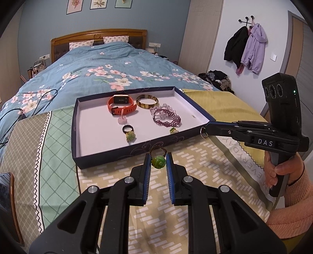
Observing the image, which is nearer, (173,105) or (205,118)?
(205,118)

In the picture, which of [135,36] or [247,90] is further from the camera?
[135,36]

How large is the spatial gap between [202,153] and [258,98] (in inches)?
63.30

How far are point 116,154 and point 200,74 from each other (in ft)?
6.36

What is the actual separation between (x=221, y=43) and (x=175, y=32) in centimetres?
109.4

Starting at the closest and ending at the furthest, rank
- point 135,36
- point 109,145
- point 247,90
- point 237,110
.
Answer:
point 109,145 → point 237,110 → point 247,90 → point 135,36

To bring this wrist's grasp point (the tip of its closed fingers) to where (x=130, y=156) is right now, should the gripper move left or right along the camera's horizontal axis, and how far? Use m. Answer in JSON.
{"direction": "left", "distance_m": 0.046}

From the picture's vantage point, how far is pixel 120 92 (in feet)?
1.00

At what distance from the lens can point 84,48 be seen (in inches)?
50.51

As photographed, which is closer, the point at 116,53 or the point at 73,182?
the point at 73,182

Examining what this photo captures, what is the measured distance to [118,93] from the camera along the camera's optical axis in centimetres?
30.5

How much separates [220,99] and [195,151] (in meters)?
0.33

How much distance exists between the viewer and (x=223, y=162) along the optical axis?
212mm

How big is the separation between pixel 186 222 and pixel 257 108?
1725 mm

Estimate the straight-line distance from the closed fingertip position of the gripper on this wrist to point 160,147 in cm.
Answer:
8.9

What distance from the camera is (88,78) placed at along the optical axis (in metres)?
0.51

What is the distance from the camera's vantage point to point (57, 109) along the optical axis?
9.55 inches

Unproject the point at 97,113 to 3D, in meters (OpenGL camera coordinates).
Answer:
(-0.146, 0.030, -0.264)

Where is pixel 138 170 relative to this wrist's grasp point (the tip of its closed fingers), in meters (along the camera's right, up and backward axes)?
(-0.016, -0.003, 0.035)

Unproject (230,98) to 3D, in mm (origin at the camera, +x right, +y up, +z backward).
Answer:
(342, 129, -486)

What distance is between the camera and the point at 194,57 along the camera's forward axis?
6.671 feet

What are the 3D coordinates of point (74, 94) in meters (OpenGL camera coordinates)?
(-0.356, 0.134, -0.409)

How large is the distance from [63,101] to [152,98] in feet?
1.21

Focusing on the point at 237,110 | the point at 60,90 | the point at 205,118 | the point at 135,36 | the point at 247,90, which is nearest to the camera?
the point at 205,118

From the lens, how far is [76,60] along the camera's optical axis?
39.94 inches

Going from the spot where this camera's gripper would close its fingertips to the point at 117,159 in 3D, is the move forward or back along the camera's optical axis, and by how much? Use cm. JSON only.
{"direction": "forward", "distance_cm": 5.0}

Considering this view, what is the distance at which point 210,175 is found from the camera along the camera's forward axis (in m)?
0.19
